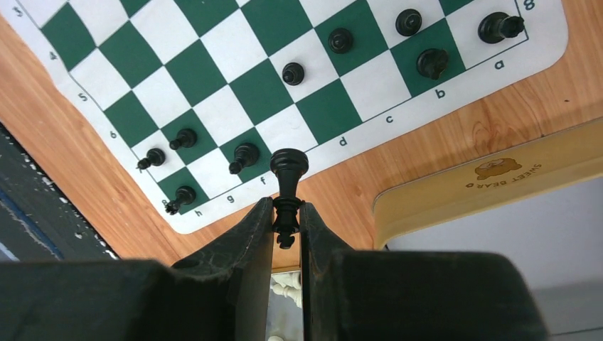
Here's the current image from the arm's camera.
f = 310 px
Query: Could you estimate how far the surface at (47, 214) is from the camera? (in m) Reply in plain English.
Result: Along the camera's viewing axis, the surface at (47, 214) is 0.317 m out.
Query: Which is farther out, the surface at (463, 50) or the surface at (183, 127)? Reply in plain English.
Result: In this photo, of the surface at (463, 50) and the surface at (183, 127), the more distant one is the surface at (183, 127).
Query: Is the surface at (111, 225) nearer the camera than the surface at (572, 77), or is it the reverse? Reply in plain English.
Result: Of the surface at (572, 77) and the surface at (111, 225), the one nearer the lens is the surface at (572, 77).
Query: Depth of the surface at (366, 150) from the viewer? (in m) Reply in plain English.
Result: The distance from the camera to the surface at (366, 150) is 0.231 m.
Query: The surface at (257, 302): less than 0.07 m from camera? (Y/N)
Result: N.
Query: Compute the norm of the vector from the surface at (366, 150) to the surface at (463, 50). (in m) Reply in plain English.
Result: The surface at (366, 150) and the surface at (463, 50) sit about 0.091 m from each other.
